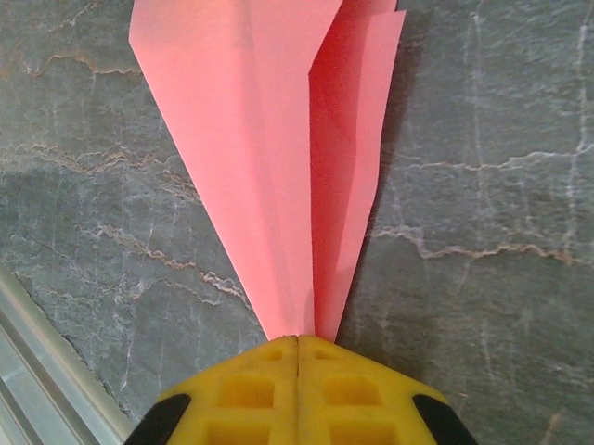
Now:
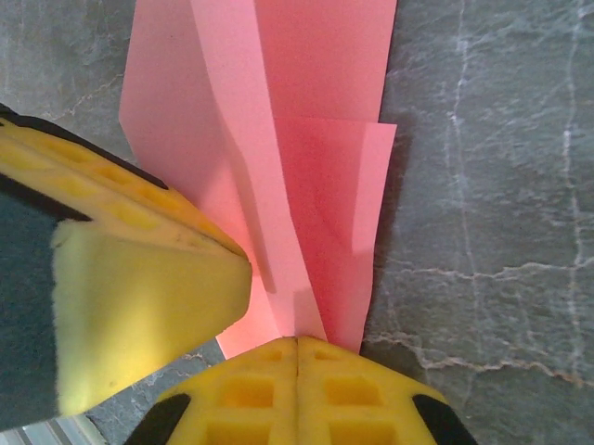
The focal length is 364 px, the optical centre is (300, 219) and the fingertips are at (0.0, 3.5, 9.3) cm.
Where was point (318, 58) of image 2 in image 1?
out of view
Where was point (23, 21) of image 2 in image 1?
out of view
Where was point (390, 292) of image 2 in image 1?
[396, 187]
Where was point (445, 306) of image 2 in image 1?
[450, 197]
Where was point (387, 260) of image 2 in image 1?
[396, 157]
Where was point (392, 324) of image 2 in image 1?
[395, 218]
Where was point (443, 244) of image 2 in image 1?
[453, 138]
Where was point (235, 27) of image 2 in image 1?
out of view
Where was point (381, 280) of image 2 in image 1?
[389, 176]
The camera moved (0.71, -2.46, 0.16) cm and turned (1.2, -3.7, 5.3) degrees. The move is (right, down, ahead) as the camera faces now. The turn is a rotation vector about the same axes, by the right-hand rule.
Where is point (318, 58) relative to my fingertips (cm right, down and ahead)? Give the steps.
Match in image 1: out of view, so can't triangulate
Depth ≈ 8.8 cm
Right of the camera = (x − centre x) × depth / focal length = (318 − 300) × 8.8 / 364 = 0.4 cm
Down from the camera = (y − centre y) × depth / focal length = (58 − 219) × 8.8 / 364 = -3.9 cm
From the fingertips = (right, down, depth) − fingertips = (0.4, -3.9, 8.8) − (0.0, 3.5, 9.3) = (0.4, -7.4, -0.5) cm
Would the fingertips close on that exact spot? no
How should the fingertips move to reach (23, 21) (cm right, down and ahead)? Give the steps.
Match in image 1: out of view, so can't triangulate
Depth ≈ 19.0 cm
Right of the camera ≈ -14.6 cm
Down from the camera ≈ -10.4 cm
From the fingertips = (right, down, depth) − fingertips = (-14.6, -10.4, 19.0) − (0.0, 3.5, 9.3) = (-14.6, -13.9, 9.7) cm
Would the fingertips close on that exact spot? no
